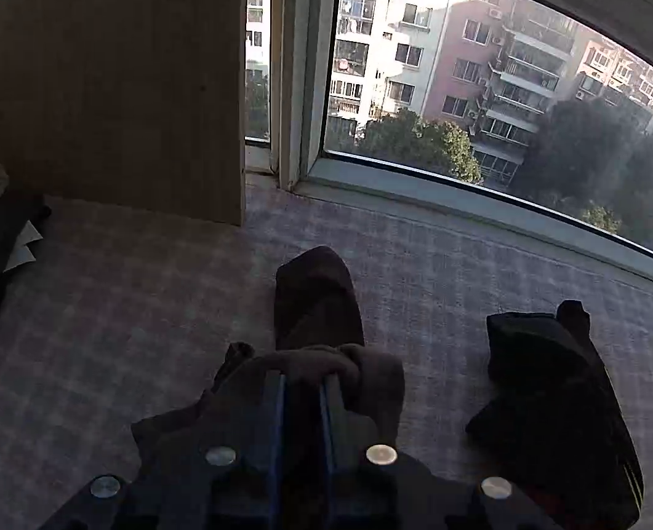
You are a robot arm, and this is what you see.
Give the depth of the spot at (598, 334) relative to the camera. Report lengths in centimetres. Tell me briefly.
The camera sees the spot at (598, 334) at a depth of 40.0 cm.

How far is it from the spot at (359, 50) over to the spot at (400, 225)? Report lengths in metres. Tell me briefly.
The Euclidean distance from the spot at (359, 50) to the spot at (400, 225) measures 0.217 m.

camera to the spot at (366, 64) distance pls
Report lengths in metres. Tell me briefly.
The range from the camera to the spot at (366, 64) is 0.391 m.

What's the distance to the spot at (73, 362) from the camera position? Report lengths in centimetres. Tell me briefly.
The estimated depth of the spot at (73, 362) from the camera is 31.4 cm.

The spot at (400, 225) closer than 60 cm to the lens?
yes

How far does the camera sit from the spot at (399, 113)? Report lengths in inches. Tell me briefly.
The estimated depth of the spot at (399, 113) from the camera is 17.1 in.

